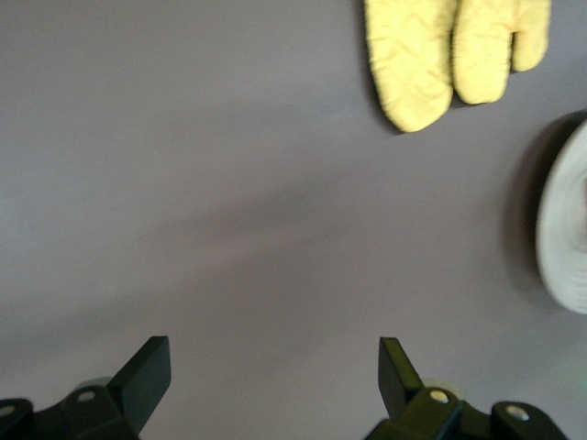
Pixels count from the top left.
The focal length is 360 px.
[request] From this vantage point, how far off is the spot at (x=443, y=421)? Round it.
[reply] about 0.09 meters
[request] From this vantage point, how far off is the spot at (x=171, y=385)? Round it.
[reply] about 0.34 meters
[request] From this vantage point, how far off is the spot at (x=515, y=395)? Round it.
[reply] about 0.55 meters
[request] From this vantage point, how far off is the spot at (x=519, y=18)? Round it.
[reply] about 0.39 meters
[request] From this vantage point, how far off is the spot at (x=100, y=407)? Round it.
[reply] about 0.10 meters
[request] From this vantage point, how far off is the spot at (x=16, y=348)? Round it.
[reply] about 0.28 meters
